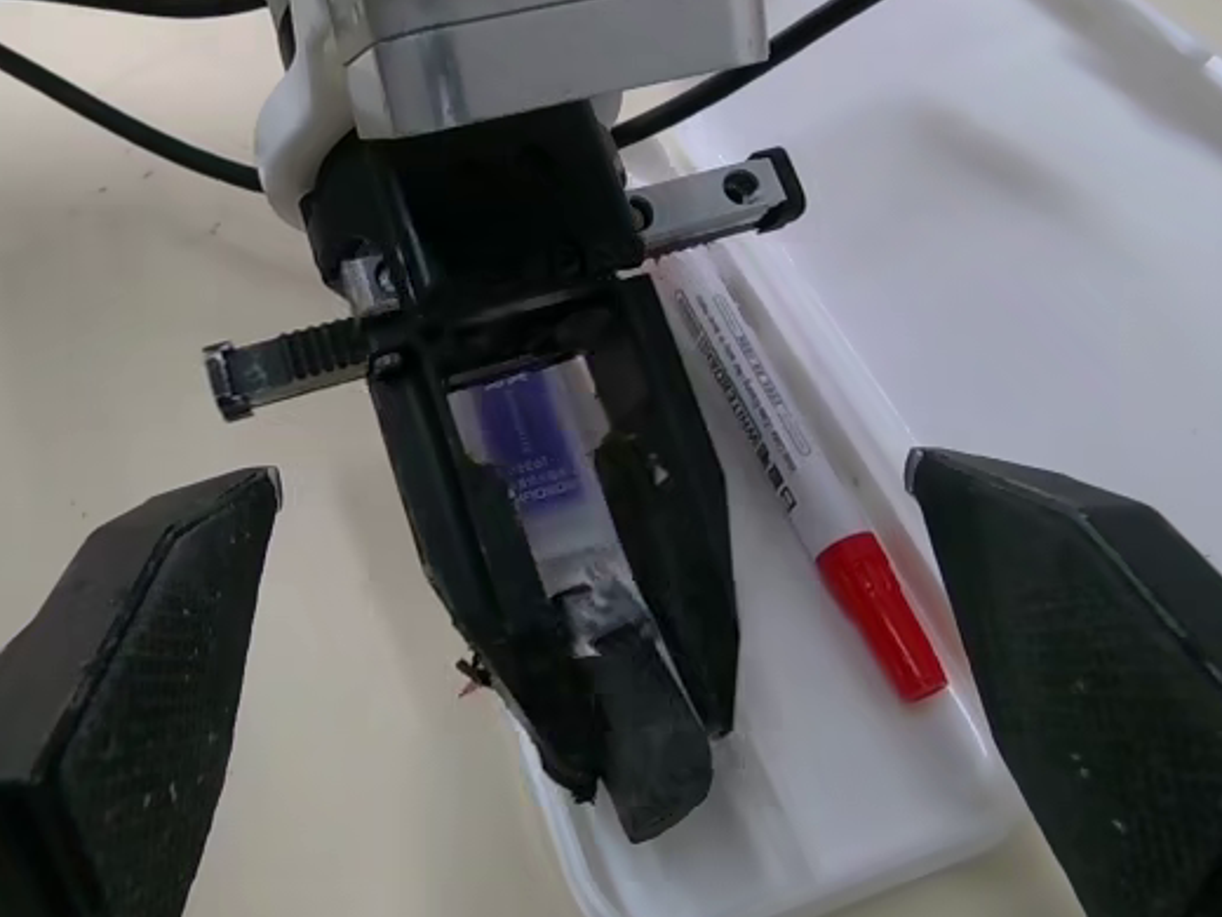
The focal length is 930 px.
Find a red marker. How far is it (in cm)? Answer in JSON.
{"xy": [826, 511], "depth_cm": 18.7}
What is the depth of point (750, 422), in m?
0.203
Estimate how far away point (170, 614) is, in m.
0.073
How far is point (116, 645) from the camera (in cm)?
6.5
